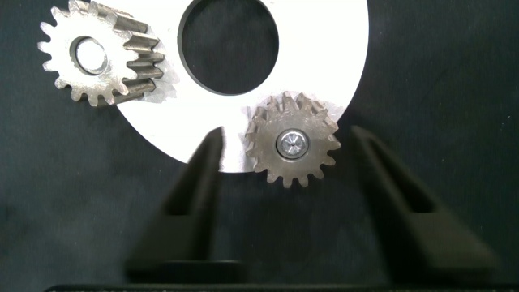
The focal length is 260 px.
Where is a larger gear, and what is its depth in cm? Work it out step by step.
Pixel: (293, 142)
Endpoints: (249, 126), (328, 151)
Size in the image = sqrt((328 - 249)^2 + (151 - 126)^2) = 83 px
Actual size ≈ 3.8 cm
Distance = focal length * actual size / size in the image = 260 * 3.8 / 83 = 11.9 cm
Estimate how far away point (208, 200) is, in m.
0.085
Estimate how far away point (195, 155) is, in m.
0.105
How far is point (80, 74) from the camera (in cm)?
11.2
